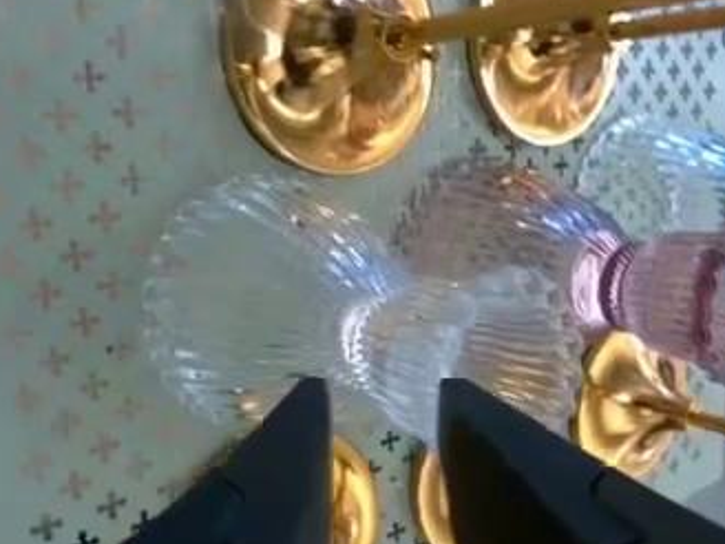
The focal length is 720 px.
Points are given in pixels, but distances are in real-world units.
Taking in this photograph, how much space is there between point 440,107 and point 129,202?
0.333ft

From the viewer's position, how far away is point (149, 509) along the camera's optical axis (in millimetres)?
185

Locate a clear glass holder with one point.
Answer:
[290,312]

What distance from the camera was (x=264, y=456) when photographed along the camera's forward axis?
0.077 metres

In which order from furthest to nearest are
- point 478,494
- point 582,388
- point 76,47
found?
point 582,388, point 76,47, point 478,494

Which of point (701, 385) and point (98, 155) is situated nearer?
point (98, 155)

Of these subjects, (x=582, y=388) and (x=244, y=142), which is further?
(x=582, y=388)

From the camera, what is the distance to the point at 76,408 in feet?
0.558

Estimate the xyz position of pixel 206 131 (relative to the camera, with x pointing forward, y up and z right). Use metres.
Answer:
(0.182, 0.035, -0.040)

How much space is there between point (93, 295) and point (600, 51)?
0.166 meters

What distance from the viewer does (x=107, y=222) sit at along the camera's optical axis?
0.170 metres

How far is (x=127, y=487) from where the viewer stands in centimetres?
18.0

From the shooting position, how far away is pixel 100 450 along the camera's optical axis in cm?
17.5

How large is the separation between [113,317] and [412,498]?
0.392 feet

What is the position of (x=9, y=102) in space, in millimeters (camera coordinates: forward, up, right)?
(154, 37, -77)

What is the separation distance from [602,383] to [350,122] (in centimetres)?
15.3

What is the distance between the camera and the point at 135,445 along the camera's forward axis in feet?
0.592

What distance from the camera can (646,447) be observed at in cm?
29.3
